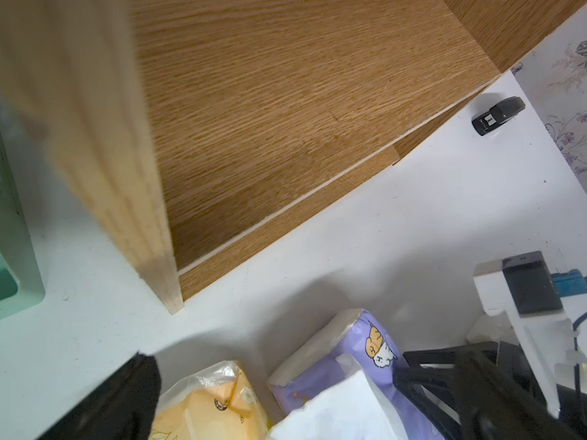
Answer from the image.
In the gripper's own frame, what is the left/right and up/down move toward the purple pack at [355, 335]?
right 4.0 centimetres / down 13.5 centimetres
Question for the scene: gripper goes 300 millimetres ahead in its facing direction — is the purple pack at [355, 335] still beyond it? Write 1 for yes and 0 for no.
0
